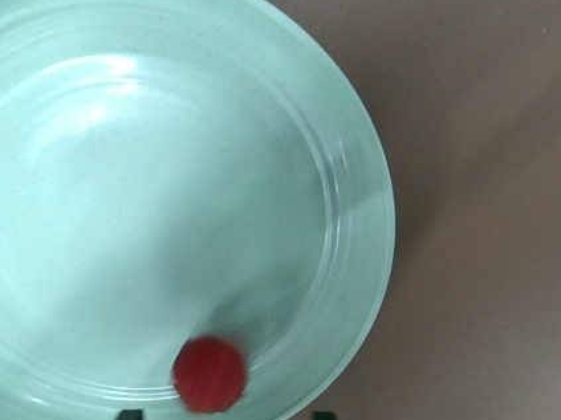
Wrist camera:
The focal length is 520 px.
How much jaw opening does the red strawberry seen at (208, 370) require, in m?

About 0.030 metres.

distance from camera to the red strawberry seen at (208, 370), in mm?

About 210 millimetres.

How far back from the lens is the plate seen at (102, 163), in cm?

About 19.3 centimetres.

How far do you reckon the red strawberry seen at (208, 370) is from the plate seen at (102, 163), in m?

About 0.092 metres.

